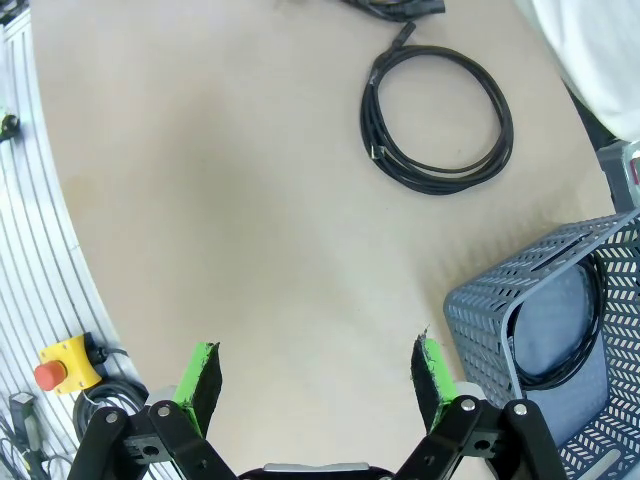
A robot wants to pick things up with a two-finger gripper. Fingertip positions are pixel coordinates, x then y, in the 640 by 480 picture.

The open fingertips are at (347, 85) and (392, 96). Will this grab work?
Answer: Yes

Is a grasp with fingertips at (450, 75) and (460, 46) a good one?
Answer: Yes

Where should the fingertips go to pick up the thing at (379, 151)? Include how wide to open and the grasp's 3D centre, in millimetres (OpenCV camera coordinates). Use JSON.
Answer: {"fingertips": [[339, 88], [401, 111]], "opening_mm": 65, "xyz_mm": [50, -145, 332]}

